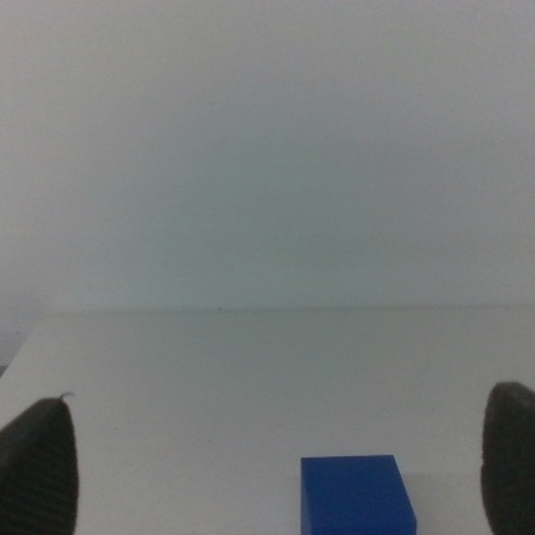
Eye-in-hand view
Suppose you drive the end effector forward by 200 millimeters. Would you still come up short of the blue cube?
no

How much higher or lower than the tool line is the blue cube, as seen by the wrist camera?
Looking through the wrist camera, the vertical separation between the gripper's forward line and the blue cube is 154 millimeters down.

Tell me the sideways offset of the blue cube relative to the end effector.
The side-to-side move that centers the gripper on the blue cube is 46 millimeters right.

